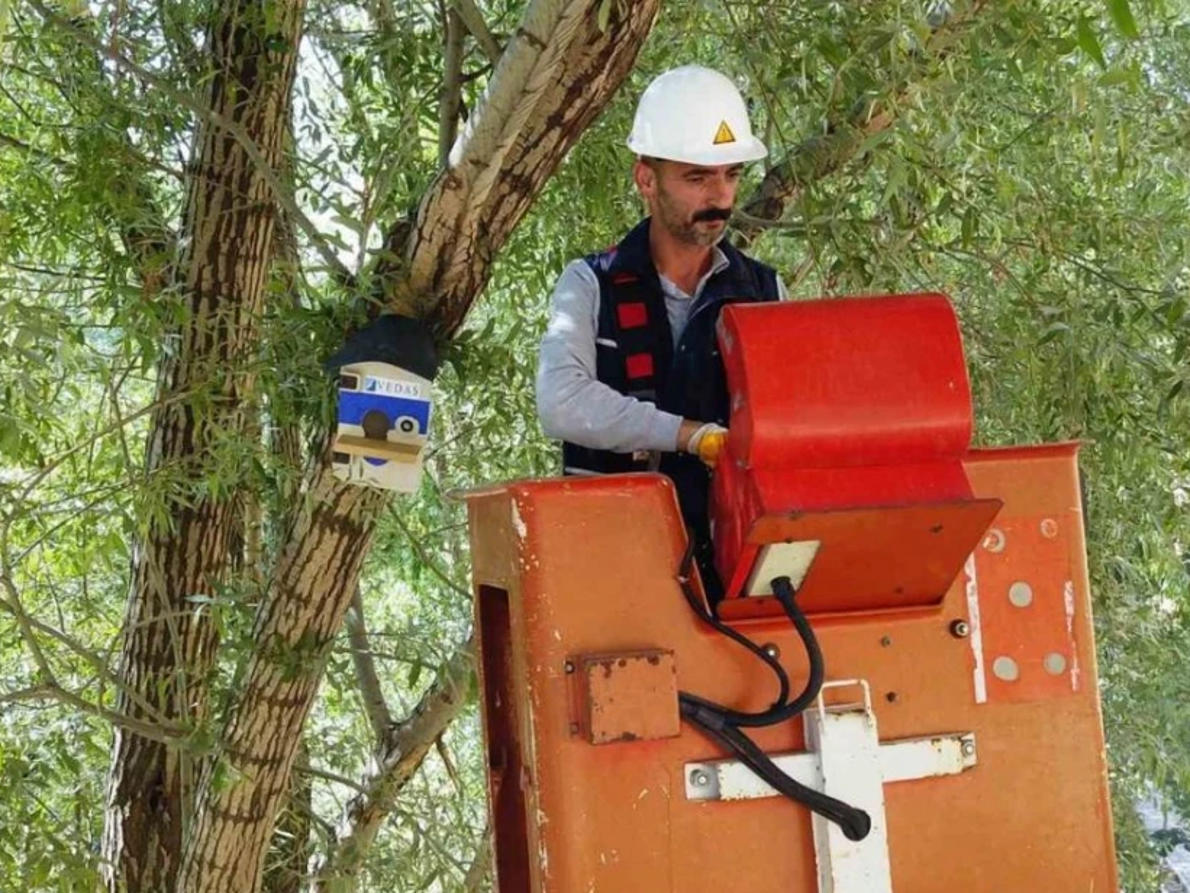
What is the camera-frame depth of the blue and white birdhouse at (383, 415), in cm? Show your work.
Edge pixels: (391, 315), (371, 488)
Actual size across the view ≈ 33.7 cm
Size in pixels = √((391 - 371)² + (488 - 315)²) = 174 px
Focal length ≈ 1720 px
Distance = focal length × actual size / size in pixels = 1720 × 33.7 / 174 = 333.1 cm
